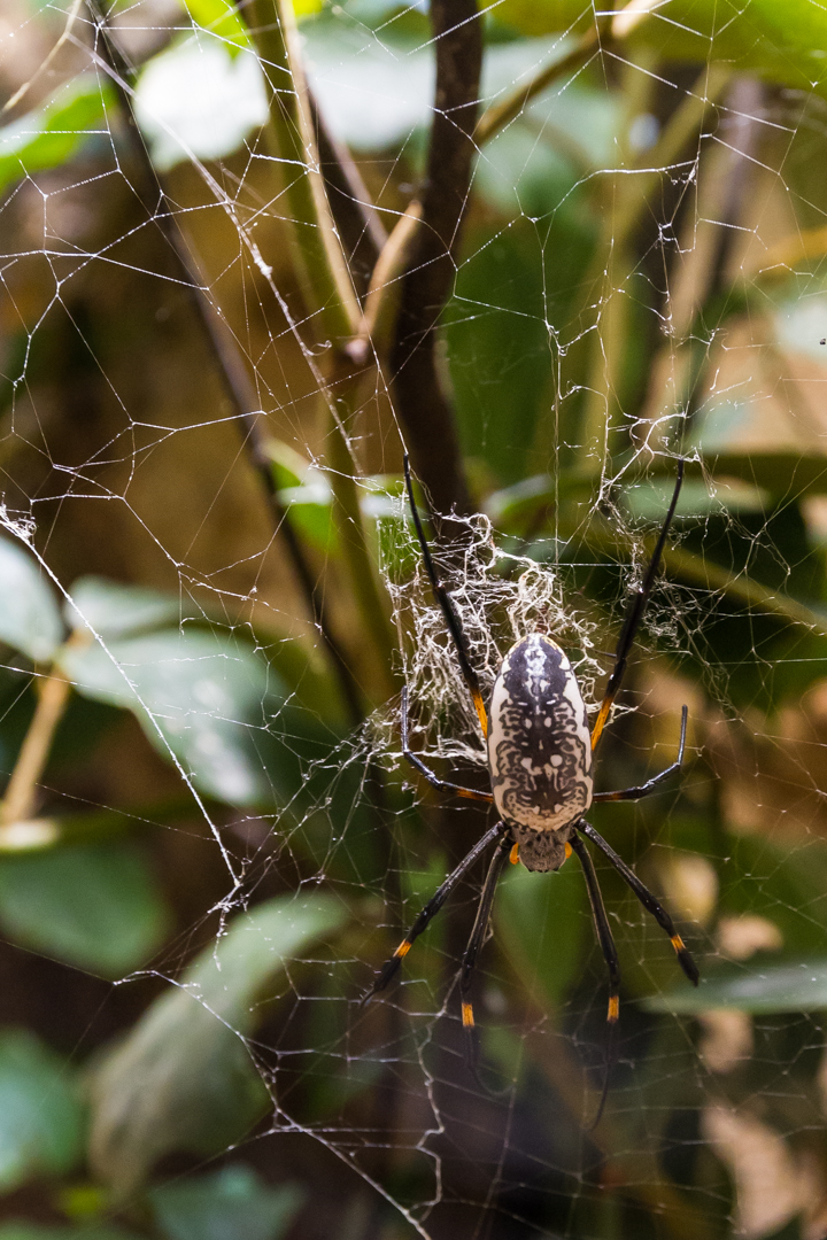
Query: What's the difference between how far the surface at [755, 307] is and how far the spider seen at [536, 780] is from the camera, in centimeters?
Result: roughly 2 cm
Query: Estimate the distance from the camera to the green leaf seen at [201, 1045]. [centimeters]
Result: roughly 13 cm
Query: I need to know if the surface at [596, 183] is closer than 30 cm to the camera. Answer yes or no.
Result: yes
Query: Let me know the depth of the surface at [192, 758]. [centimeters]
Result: roughly 12 cm
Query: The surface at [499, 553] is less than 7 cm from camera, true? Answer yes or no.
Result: no
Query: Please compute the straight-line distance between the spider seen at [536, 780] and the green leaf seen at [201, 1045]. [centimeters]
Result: roughly 6 cm
